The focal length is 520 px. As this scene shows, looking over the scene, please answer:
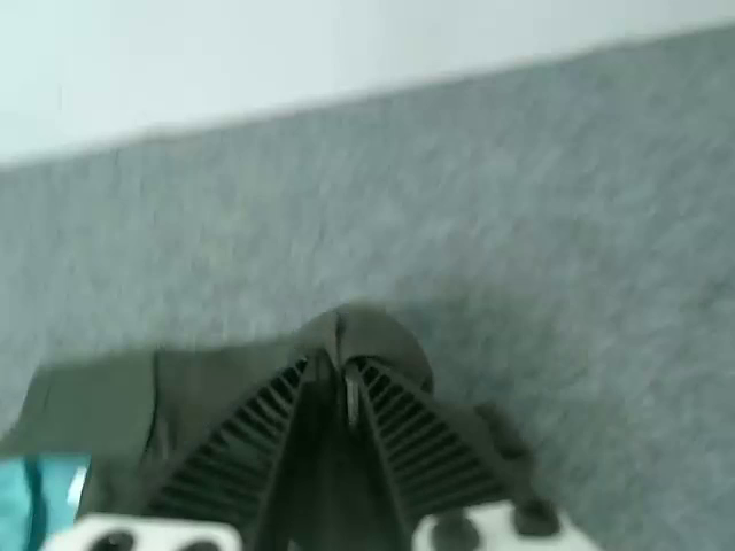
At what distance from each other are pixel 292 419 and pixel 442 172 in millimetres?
311

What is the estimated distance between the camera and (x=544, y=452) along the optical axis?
0.925ft

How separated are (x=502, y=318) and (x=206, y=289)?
0.642ft

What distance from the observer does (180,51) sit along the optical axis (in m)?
0.407

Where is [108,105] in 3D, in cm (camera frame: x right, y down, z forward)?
(-21.4, -14.3, 43.3)

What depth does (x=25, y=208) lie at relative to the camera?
40.1cm

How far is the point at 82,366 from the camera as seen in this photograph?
12.97 inches

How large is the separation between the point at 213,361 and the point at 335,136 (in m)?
0.201

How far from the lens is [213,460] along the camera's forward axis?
0.305 feet

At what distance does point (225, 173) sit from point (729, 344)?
0.357 metres

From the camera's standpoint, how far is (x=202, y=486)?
0.087 m

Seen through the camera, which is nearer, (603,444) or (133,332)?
(603,444)

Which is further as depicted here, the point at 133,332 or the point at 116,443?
the point at 133,332

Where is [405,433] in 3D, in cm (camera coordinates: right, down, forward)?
(0.8, 3.0, 9.8)

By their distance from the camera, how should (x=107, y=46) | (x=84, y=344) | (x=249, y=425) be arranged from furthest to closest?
(x=107, y=46)
(x=84, y=344)
(x=249, y=425)

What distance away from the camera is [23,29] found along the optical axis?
1.247ft

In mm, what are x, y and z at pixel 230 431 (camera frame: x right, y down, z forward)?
(-26, 30, 101)

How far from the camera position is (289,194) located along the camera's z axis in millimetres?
388

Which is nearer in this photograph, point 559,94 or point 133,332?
point 133,332

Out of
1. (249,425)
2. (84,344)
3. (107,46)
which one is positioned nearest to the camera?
(249,425)

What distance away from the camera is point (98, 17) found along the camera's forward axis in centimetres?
38.3

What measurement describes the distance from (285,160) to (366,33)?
0.402 ft

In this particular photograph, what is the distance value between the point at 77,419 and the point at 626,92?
1.497 ft
